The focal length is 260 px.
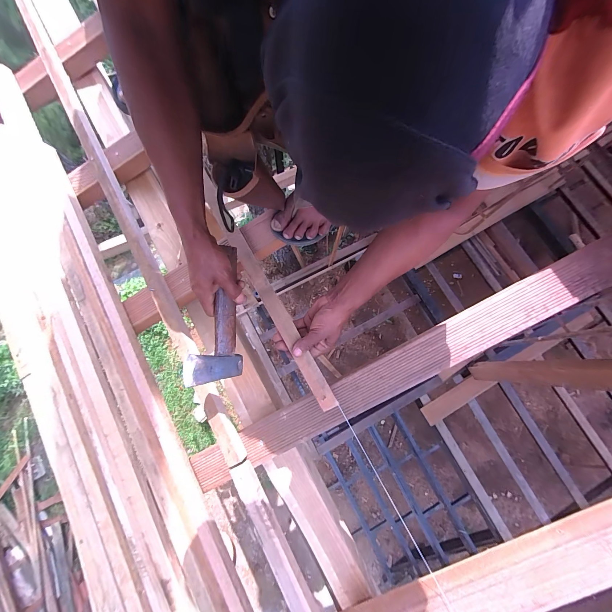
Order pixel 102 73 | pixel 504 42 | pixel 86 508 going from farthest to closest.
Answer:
pixel 102 73 > pixel 86 508 > pixel 504 42

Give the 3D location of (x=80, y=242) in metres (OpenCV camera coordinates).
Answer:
(-0.515, -0.146, 0.603)

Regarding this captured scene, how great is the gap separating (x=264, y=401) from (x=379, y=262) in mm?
380

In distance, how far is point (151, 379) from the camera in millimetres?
542

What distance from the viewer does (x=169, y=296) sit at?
1.875ft

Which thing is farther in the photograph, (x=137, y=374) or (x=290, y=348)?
(x=137, y=374)

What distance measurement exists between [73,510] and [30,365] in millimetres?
331

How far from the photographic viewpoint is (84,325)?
0.592m

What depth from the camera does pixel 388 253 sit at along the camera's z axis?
16.31 inches

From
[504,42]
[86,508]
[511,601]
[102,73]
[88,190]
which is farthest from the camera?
[102,73]

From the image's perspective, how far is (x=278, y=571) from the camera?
45.7 centimetres

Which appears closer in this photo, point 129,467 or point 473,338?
point 473,338

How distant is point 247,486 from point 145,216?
665mm

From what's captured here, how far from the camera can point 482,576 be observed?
1.432 feet

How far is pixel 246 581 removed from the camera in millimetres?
475

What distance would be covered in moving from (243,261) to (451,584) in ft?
2.211

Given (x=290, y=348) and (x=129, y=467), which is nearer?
(x=290, y=348)

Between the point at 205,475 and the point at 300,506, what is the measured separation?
20.0cm

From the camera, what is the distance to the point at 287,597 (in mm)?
452

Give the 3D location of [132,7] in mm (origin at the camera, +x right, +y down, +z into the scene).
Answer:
(-171, -295, 261)

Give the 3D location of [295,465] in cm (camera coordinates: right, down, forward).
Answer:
(-2.2, 33.2, 55.1)

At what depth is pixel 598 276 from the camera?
43.7 cm

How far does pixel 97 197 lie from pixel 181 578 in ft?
2.936
